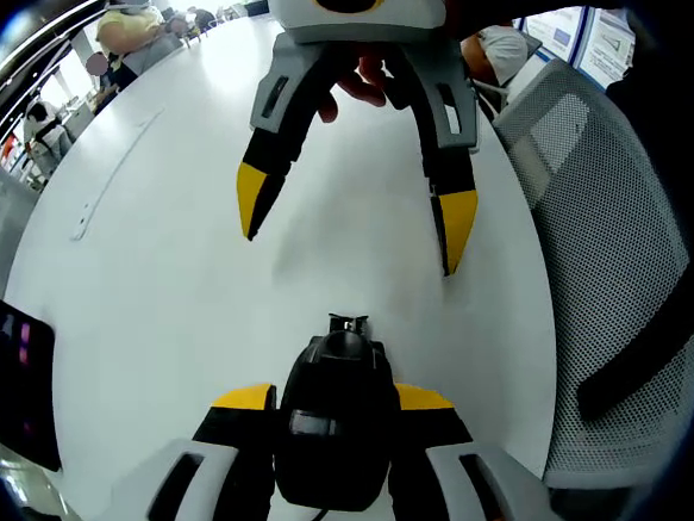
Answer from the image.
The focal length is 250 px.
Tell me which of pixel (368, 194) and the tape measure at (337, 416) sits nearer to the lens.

That's the tape measure at (337, 416).

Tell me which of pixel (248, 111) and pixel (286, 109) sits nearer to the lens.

That's pixel (286, 109).

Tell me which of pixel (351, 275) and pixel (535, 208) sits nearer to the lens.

That's pixel (351, 275).

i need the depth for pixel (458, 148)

Looks like 111 mm.

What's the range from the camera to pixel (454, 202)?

Pixel (454, 202) sits about 126 mm away.

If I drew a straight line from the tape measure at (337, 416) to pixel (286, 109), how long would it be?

Around 149 mm.

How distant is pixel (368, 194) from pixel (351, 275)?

~80 mm

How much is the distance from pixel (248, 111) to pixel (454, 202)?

My estimate is 321 mm.

